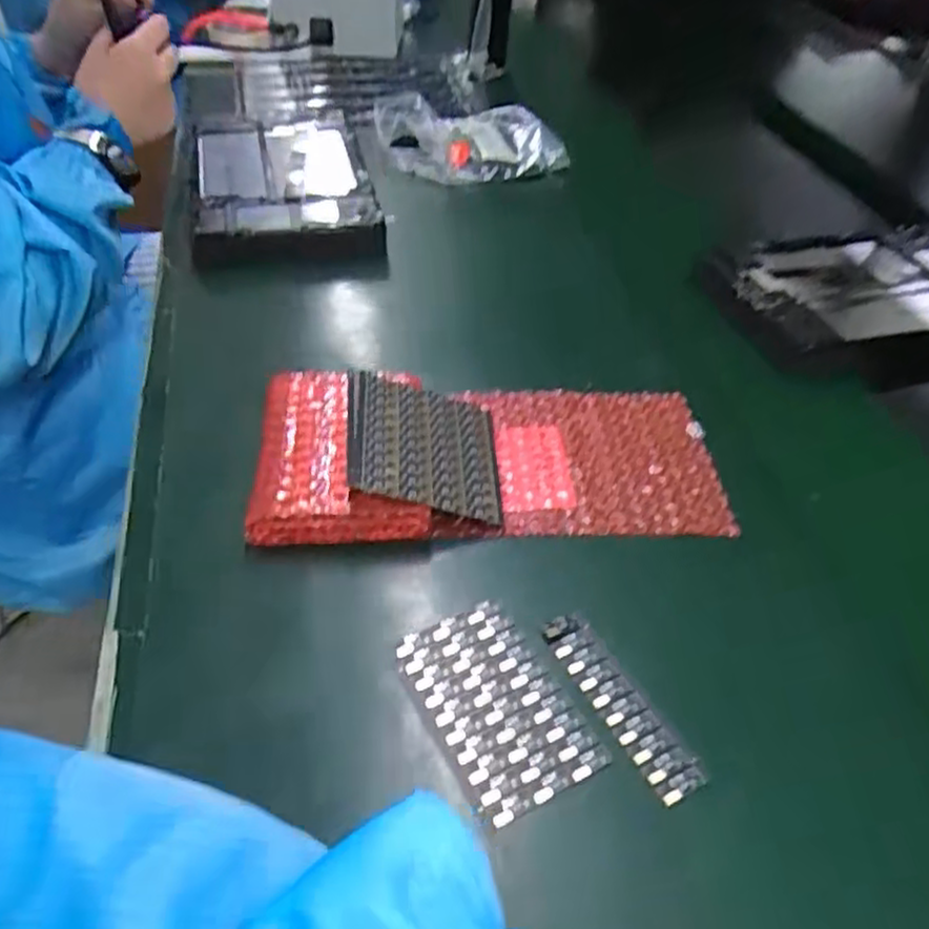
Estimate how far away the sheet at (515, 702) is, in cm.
36.1
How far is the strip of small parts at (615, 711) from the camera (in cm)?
36.2
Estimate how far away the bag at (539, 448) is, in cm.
46.2
